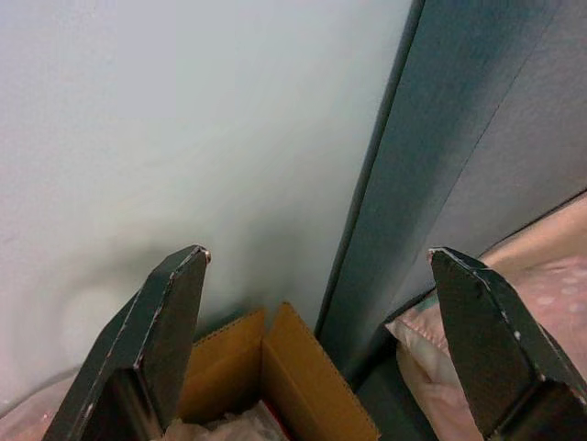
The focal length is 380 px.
Question: Estimate the distance between the camera and point (75, 409).
Answer: Depth: 6.1 centimetres.

Question: How far off is the box at (267, 368) from whoever took this picture?
Answer: That's 53.2 centimetres.

Question: How far away does point (175, 354) sit from the point where this was shot?
Answer: The depth is 8.4 centimetres.

